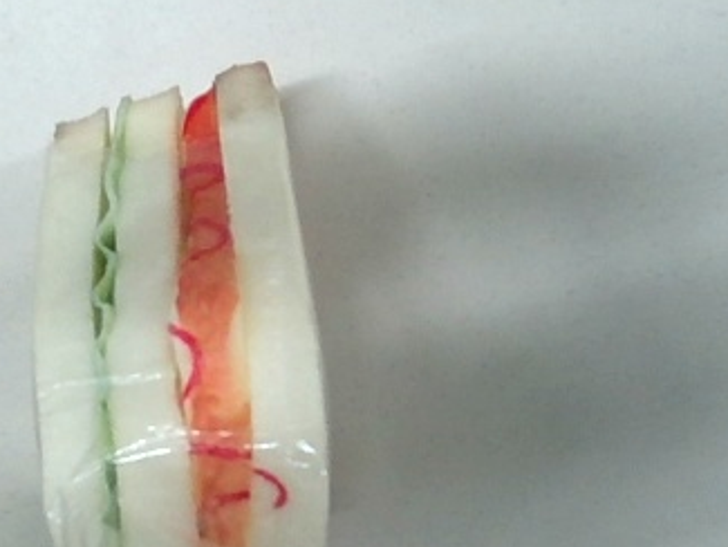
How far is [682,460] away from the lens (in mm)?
241

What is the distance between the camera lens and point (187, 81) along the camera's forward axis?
0.677 ft

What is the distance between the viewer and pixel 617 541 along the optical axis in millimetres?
245

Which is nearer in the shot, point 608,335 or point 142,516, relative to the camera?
point 142,516

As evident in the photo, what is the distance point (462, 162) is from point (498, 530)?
0.333 ft

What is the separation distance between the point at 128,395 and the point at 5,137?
9.8 cm

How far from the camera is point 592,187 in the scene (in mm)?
221

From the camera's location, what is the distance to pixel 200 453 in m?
0.133

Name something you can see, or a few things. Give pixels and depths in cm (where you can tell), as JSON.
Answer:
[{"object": "tray", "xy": [612, 232], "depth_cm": 22.4}, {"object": "clear-wrapped wedge", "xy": [182, 413]}]

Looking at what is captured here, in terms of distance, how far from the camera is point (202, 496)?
0.129 m

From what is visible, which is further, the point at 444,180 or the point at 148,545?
the point at 444,180

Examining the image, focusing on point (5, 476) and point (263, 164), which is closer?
point (263, 164)

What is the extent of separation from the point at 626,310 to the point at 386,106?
80mm

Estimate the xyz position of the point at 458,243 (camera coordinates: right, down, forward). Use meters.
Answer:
(0.022, -0.007, 0.221)

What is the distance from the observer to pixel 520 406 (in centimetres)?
23.3

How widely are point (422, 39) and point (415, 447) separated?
0.336 ft

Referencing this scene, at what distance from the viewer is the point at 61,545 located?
0.421 ft

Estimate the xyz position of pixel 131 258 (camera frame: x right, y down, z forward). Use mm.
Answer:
(-42, -3, 153)
